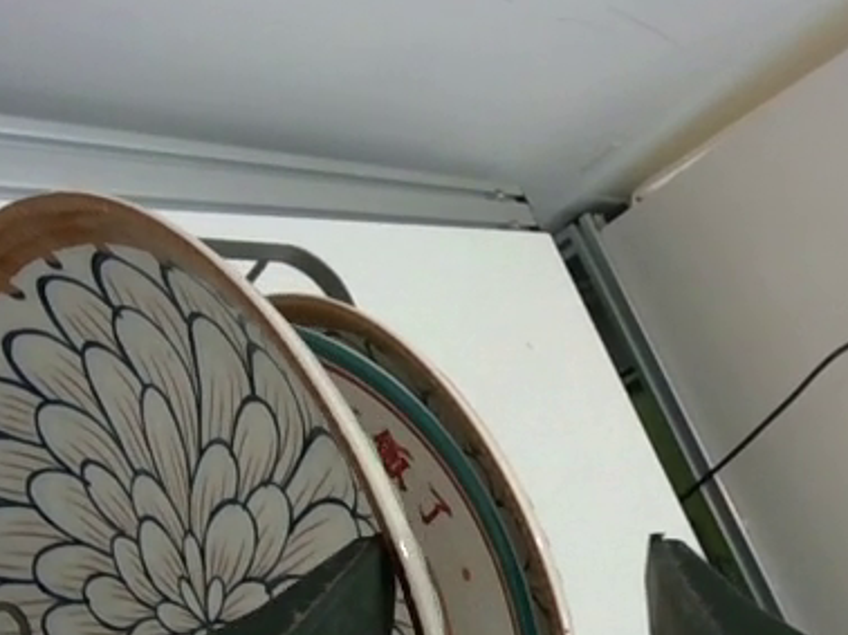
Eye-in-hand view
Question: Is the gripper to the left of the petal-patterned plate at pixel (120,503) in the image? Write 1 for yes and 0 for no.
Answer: 0

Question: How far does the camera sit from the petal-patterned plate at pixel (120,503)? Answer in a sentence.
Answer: The petal-patterned plate at pixel (120,503) sits about 21.3 cm away.

